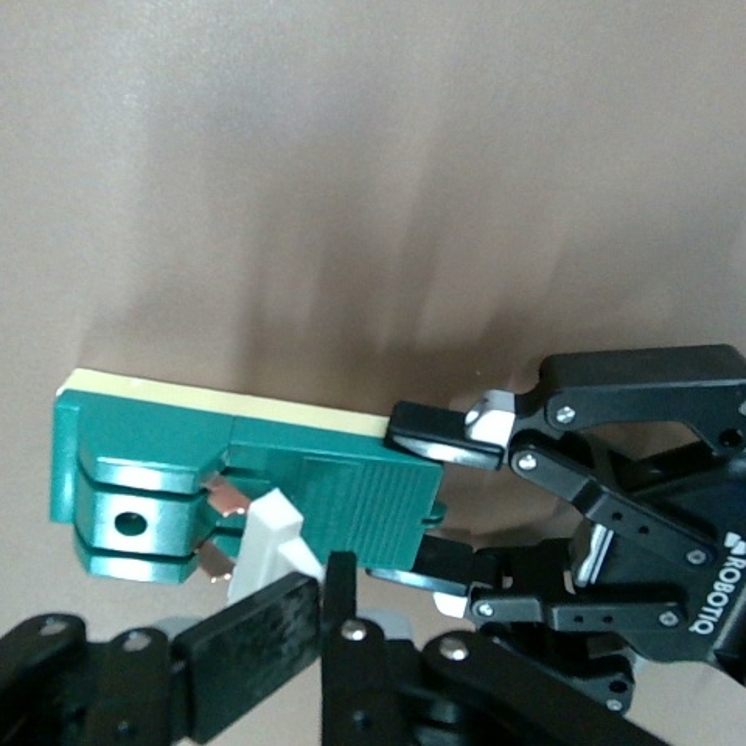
Gripper frame: the white lever near (272, 541)'s up/down offset from the tool axis?
[A] down: 2.1 centimeters [B] up: 2.1 centimeters
[B]
